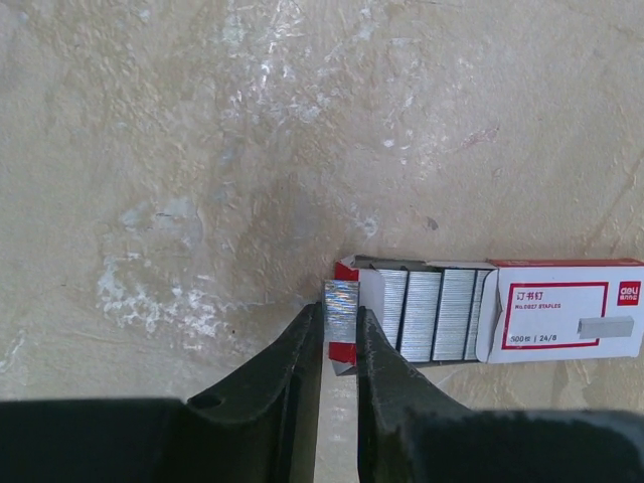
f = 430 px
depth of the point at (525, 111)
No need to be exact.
The camera is 15 centimeters from the point at (525, 111).
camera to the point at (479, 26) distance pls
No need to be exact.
Around 14 centimeters.
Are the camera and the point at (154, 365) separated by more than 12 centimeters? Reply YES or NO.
YES
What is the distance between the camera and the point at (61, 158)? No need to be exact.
14 centimeters.
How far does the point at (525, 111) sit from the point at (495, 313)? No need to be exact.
Estimated: 7 centimeters.
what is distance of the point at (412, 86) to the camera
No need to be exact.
Maybe 15 centimeters.
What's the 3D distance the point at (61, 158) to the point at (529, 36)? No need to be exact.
16 centimeters or so.
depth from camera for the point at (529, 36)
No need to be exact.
It's roughly 15 centimeters from the lens.
